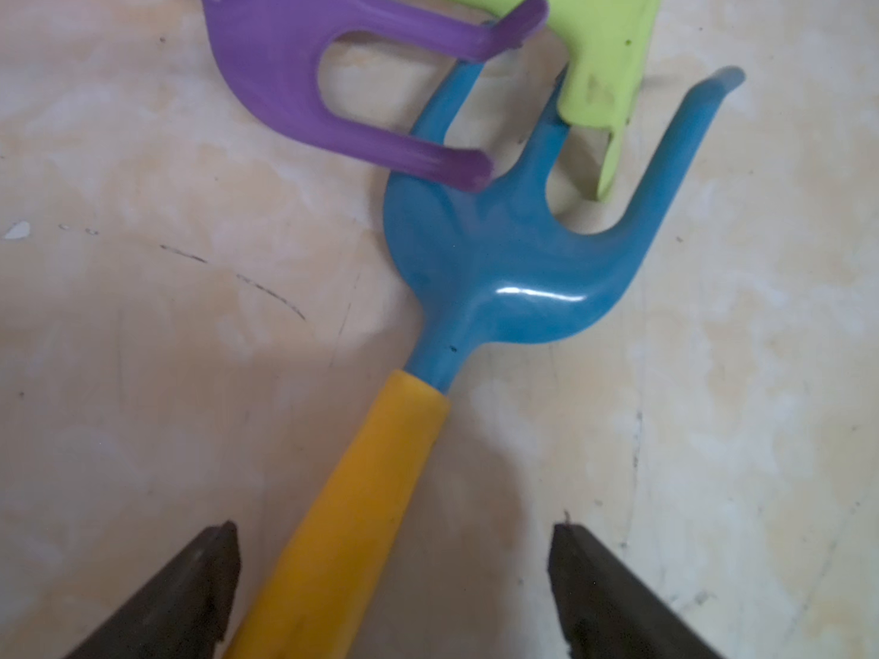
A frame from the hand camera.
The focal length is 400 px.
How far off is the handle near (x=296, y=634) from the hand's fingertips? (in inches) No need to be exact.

About 1 inch.

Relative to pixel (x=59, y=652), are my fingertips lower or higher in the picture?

The fingertips are higher in the picture.

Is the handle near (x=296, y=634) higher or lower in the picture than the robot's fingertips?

In the picture, the handle near (x=296, y=634) appears lower than the robot's fingertips.

